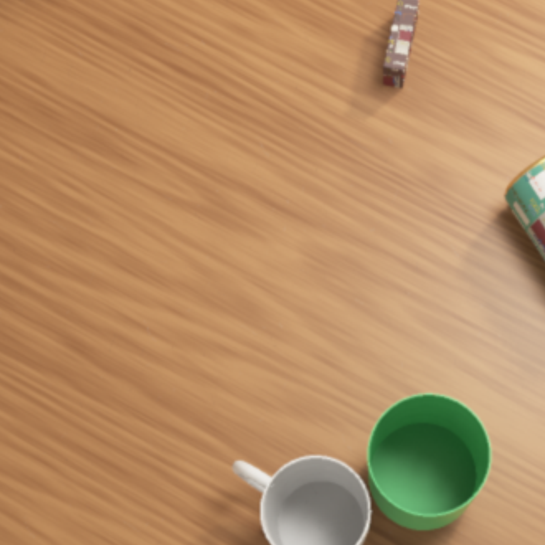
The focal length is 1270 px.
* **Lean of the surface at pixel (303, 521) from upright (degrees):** 90°
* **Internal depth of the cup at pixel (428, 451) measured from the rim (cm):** 12.3 centimetres
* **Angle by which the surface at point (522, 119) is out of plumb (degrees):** 90°
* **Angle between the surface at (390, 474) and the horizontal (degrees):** 0°
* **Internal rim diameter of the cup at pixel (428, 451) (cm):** 9.3 centimetres
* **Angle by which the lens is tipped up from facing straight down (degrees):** 17°
